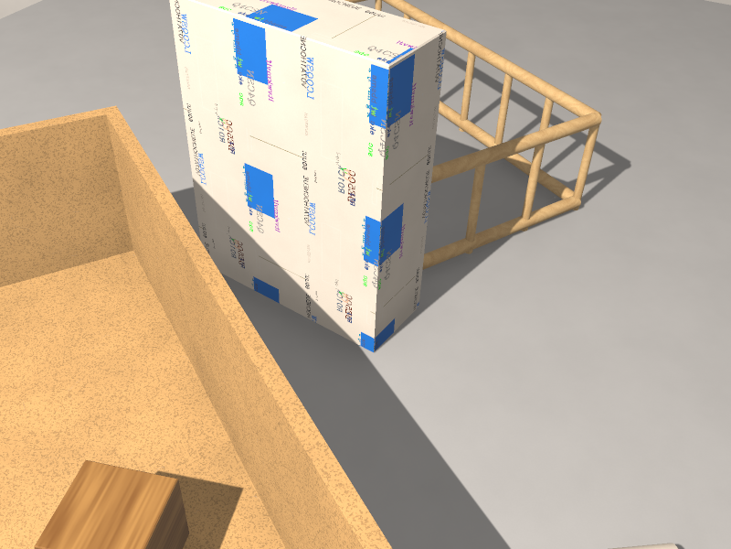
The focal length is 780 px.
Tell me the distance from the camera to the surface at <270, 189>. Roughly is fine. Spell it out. Fifty-one centimetres
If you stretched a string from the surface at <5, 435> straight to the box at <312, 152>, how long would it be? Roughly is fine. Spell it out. Twenty-five centimetres
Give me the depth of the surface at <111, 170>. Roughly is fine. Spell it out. Fifty-six centimetres
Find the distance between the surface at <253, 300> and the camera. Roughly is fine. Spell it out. Fifty-seven centimetres
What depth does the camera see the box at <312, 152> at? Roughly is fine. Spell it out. Forty-seven centimetres
